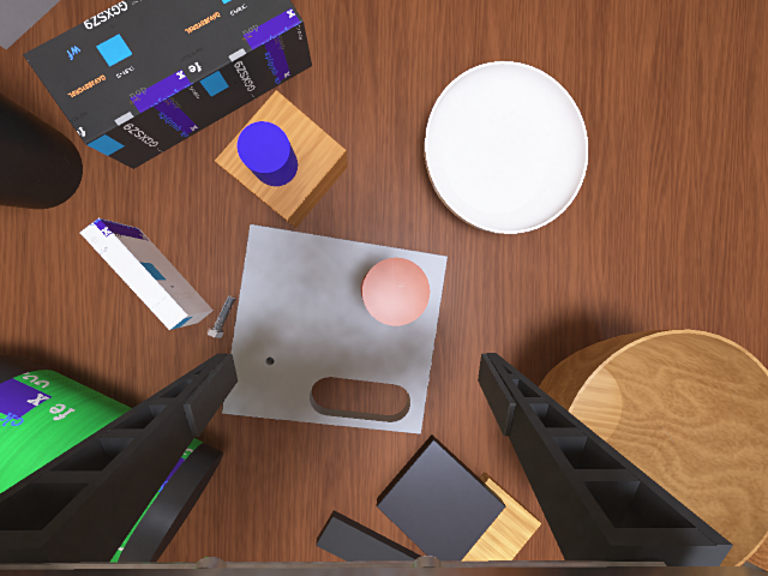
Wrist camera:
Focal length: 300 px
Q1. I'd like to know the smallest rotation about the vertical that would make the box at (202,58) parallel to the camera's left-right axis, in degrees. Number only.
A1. 33

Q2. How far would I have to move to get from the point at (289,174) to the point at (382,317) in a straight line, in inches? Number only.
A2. 4.2

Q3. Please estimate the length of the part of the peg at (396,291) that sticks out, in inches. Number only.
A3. 2.1

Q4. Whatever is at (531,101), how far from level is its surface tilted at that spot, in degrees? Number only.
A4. 33

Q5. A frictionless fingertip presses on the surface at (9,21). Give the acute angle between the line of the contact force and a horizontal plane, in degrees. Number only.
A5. 0

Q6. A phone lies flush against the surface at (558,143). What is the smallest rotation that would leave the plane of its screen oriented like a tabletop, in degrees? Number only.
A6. 33

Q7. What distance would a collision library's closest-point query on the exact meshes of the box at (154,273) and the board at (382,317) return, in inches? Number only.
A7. 0.8

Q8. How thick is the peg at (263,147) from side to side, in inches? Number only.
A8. 1.2

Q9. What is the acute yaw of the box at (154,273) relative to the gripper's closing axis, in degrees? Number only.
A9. 50

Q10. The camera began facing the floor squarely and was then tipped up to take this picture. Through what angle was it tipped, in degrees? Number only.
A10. 6

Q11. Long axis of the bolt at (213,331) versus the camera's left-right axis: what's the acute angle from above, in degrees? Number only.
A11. 65

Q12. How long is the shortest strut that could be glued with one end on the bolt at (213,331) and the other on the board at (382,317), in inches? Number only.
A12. 0.2

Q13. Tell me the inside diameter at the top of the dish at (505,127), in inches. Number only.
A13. 4.8

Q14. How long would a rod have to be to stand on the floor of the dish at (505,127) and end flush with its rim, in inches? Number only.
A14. 0.8

